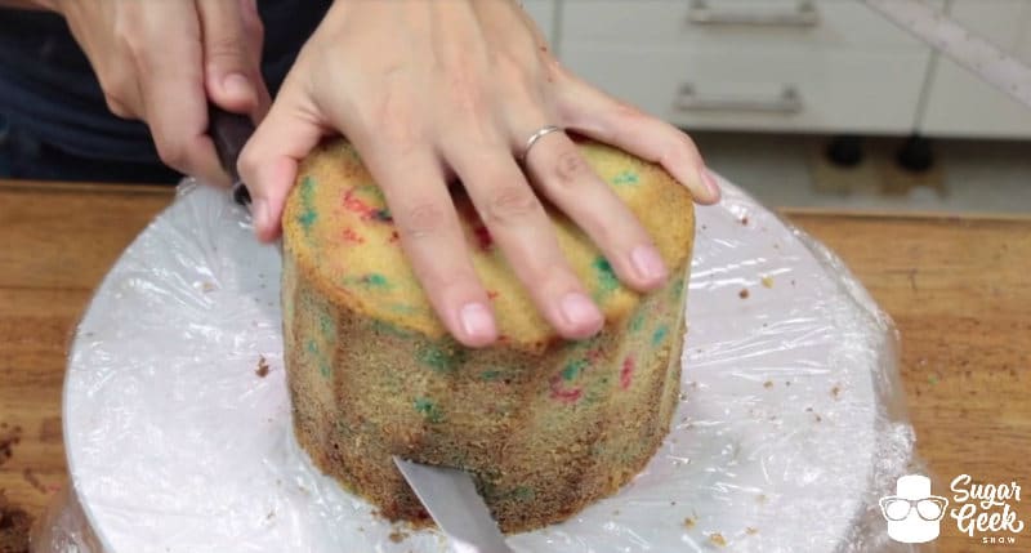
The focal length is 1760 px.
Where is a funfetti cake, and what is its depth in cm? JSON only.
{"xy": [460, 392], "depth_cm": 65.0}
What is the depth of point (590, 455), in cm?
68.9
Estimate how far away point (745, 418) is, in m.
0.73
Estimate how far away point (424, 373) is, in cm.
64.7
